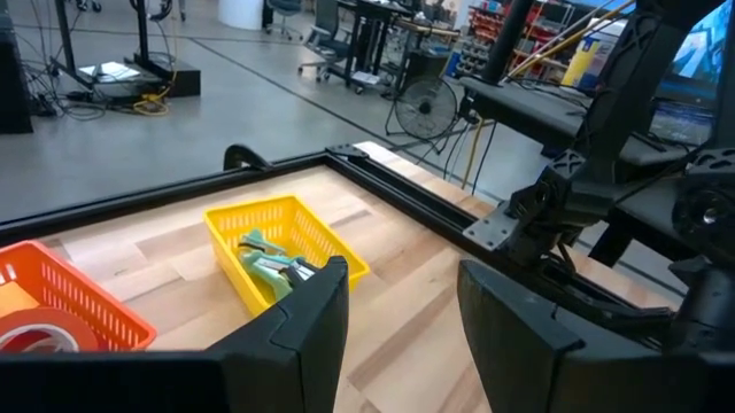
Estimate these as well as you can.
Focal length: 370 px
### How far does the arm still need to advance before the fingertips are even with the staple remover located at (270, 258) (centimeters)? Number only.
25.6

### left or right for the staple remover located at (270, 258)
left

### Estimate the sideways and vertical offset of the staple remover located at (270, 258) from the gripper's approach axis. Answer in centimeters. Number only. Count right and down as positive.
[-11.7, 12.7]

